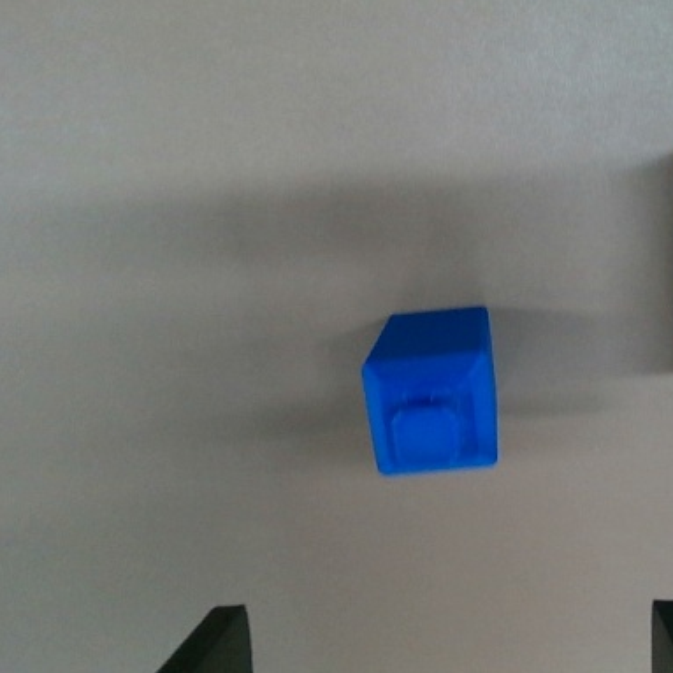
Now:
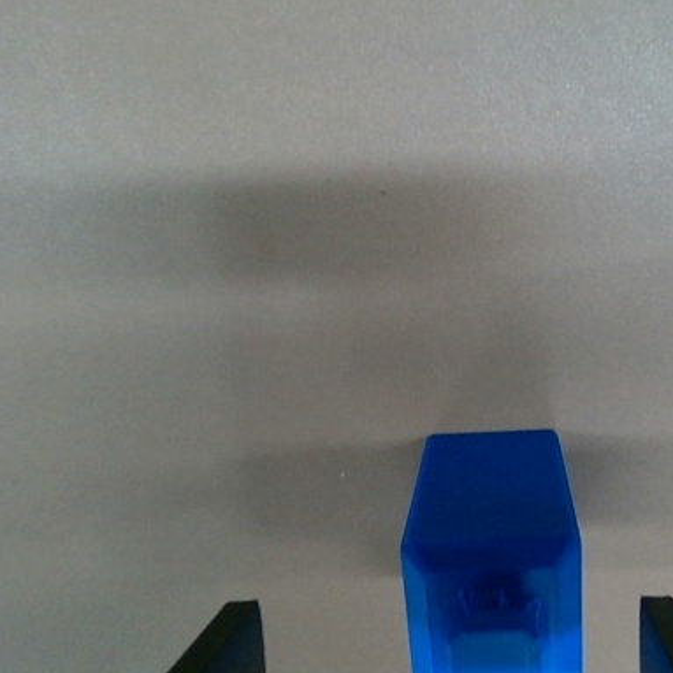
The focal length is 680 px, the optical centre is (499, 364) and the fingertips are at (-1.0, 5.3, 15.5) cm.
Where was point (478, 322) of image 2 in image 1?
[420, 228]
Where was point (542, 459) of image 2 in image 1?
[471, 321]
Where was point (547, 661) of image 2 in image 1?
[462, 434]
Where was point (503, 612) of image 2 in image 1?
[432, 403]
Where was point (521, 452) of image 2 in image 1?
[456, 318]
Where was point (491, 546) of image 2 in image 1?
[424, 362]
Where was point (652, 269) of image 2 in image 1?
[549, 176]
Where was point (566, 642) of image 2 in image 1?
[480, 427]
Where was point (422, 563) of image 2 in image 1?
[377, 375]
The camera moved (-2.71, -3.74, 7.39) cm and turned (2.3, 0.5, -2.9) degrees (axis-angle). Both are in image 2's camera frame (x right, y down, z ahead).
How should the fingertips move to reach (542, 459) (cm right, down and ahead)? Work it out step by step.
Same point in image 1: (471, 321)
Lens distortion: small
With the camera's turn undone = (471, 321) rotated by (-2.3, -0.5, 2.9) degrees = (467, 347)
Shift in y = 347 - 459 = -112 px
Pixels from centre = 347 - 364 = -17 px
Depth = (focal length · move down - pixels from centre · move ahead) / shift = (680 · (-3.74) - (-17) · 7.39) / (-112) = (-2543.2 - (-125.63)) / (-112) = -2417.57 / (-112) = 21.6 cm
Right of the camera = (x - centre x) · depth / focal length = (542 - 499) · 21.6 / 680 = 1.4 cm
Down from the camera = (y - centre y) · depth / focal length = (459 - 364) · 21.6 / 680 = 3.0 cm
Offset = (right, down, depth) - fingertips = (1.4, 3.0, 21.6) - (-1.0, 5.3, 15.5) = (2.4, -2.3, 6.1) cm
Between the fingers? no
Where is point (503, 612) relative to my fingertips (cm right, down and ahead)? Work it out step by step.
Same point in image 1: (432, 403)
Lens distortion: small
With the camera's turn undone = (432, 403) rotated by (-2.3, -0.5, 2.9) degrees = (423, 427)
Shift in y = 427 - 612 = -185 px
Pixels from centre = 427 - 364 = 63 px
Depth = (focal length · move down - pixels from centre · move ahead) / shift = (680 · (-3.74) - 63 · 7.39) / (-185) = (-2543.2 - 465.57) / (-185) = -3008.77 / (-185) = 16.3 cm
Right of the camera = (x - centre x) · depth / focal length = (503 - 499) · 16.3 / 680 = 0.1 cm
Down from the camera = (y - centre y) · depth / focal length = (612 - 364) · 16.3 / 680 = 5.9 cm
Offset = (right, down, depth) - fingertips = (0.1, 5.9, 16.3) - (-1.0, 5.3, 15.5) = (1.1, 0.6, 0.8) cm
Between the fingers? maybe
